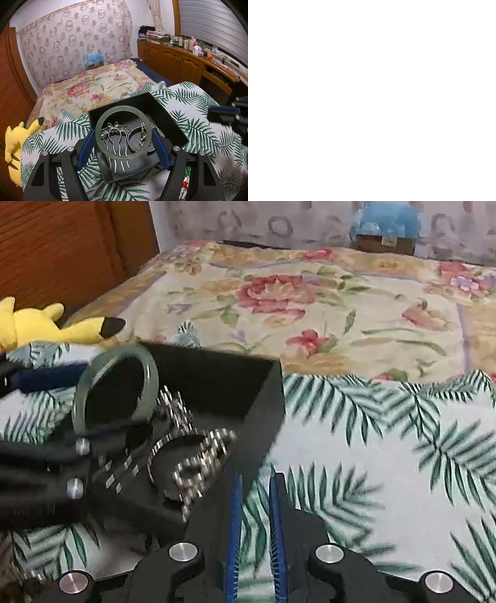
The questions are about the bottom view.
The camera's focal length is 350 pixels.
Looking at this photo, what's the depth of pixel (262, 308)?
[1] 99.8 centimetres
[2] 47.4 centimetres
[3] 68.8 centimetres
[1]
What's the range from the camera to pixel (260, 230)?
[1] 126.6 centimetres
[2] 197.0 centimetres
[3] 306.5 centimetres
[2]
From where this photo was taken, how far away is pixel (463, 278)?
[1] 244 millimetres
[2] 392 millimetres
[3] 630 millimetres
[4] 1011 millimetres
[4]
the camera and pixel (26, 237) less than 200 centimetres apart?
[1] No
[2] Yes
[2]
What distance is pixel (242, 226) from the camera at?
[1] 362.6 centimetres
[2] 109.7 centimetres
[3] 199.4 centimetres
[3]
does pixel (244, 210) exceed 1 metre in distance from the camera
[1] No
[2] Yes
[2]
